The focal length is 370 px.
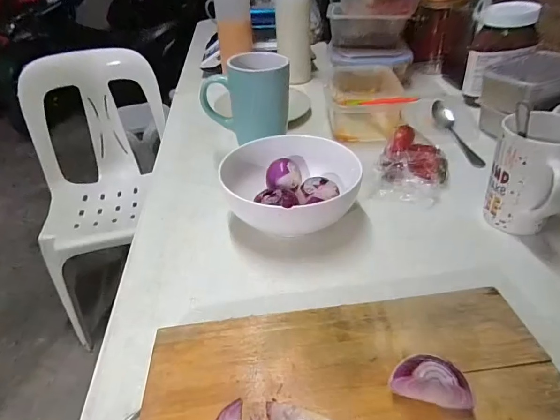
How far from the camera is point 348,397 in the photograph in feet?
0.908

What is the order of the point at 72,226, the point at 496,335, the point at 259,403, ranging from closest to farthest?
the point at 259,403 < the point at 496,335 < the point at 72,226

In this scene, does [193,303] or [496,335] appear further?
[193,303]

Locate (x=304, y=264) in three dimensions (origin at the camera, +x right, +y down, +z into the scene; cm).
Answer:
(2.9, 6.3, 42.8)

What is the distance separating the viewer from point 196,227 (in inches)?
19.39

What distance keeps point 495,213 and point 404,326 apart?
0.216 meters

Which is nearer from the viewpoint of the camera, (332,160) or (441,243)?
(441,243)

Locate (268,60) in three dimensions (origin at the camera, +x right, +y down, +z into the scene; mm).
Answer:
(-17, -213, 524)

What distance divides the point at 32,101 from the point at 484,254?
3.873 ft

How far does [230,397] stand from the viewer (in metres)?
0.285

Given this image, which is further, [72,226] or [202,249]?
[72,226]

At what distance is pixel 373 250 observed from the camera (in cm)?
44.5

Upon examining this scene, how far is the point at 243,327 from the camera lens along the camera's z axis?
33.4cm

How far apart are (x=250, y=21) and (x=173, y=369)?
0.745 metres

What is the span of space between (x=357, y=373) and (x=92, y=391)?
0.226 metres

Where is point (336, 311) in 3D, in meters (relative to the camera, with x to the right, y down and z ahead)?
(0.053, 0.095, 0.342)

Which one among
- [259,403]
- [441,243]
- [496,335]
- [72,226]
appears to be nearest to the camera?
[259,403]

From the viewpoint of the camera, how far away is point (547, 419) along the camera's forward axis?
25.5 cm

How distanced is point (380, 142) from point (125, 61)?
2.852ft

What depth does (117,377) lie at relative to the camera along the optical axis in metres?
0.326

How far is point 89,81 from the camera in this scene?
43.44 inches

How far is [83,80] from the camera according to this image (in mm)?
1099

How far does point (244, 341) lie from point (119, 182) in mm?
994
